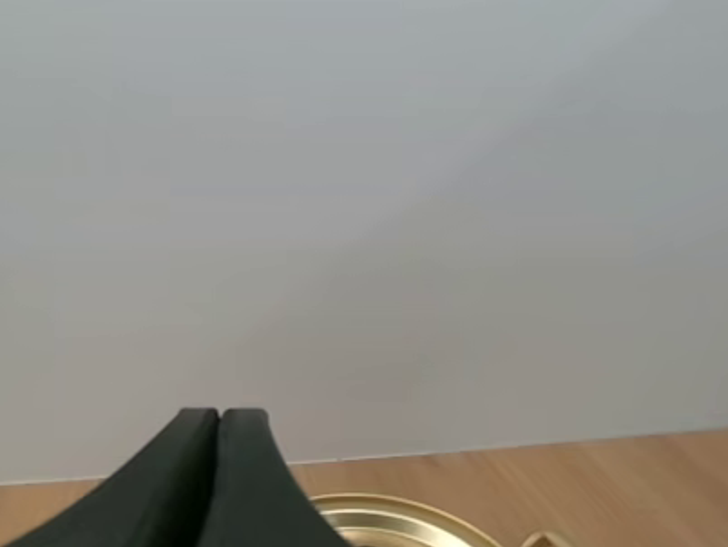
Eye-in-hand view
Say how far the point at (401,308) is from the point at (589,258). (in mm) Answer: 153 mm.
Work out how far the point at (200,370) is from the camera's viewpoint. (in mm) Answer: 519 mm.
I'd like the distance from the camera to the point at (582,122). (in mm) Answer: 524 mm.
I'm checking: the point at (401,308) further than 800 mm from the camera? (yes/no) Answer: No.
In terms of distance from the camera, by what margin does the point at (589,258) exceed the point at (381,62) in mm? Answer: 87 mm.
What is the depth value of the point at (538,412) in mm? Answer: 599 mm.
How far is the point at (705,95) from me, looking through this camera in mm? Answer: 540 mm.
